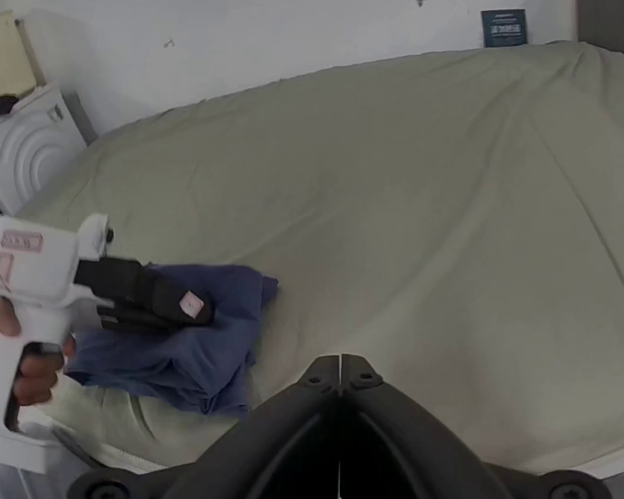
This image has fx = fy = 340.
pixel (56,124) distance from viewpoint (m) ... 1.19
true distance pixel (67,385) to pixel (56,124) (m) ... 1.42
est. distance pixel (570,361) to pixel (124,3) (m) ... 1.71
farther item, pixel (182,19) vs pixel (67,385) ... pixel (182,19)
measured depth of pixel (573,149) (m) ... 0.38
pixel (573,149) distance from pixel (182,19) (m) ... 1.38
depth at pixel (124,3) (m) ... 1.02
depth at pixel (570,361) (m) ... 0.21
